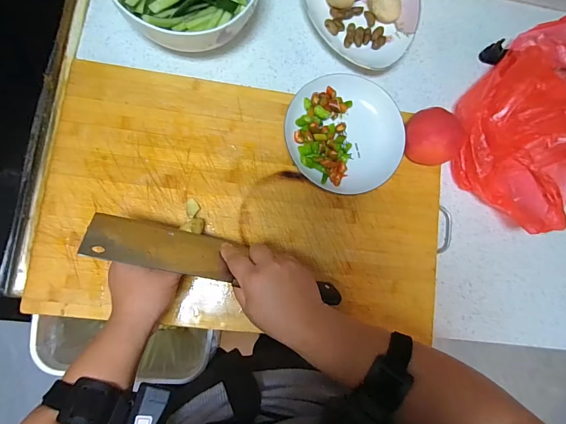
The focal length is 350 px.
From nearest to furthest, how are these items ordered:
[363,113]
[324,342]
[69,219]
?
[324,342] → [69,219] → [363,113]

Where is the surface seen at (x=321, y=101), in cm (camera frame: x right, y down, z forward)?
(5.6, -16.1, 50.5)

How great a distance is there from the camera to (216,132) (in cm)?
50.3

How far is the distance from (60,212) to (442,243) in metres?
0.55

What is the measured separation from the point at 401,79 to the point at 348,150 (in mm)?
177

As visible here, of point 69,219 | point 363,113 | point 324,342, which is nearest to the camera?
point 324,342

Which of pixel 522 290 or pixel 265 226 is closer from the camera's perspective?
pixel 265 226

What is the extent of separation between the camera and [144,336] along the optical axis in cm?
35.1

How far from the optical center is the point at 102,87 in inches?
19.25

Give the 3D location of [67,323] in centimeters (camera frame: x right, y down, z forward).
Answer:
(-35.2, 18.3, 56.7)

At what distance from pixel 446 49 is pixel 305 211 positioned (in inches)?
15.13

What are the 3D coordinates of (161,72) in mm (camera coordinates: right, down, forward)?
(-178, -205, 508)

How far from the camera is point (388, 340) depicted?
1.089 ft

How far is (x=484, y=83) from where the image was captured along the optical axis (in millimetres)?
522

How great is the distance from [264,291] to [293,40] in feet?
1.37

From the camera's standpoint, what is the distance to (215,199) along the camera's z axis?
491 millimetres

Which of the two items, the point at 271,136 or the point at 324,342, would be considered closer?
the point at 324,342

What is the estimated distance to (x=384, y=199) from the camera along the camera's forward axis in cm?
52.4

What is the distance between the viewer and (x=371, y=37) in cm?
55.8

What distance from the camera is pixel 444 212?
0.55m

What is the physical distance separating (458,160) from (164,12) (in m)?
0.48

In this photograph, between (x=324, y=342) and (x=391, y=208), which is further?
(x=391, y=208)

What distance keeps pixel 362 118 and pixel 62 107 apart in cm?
42.8
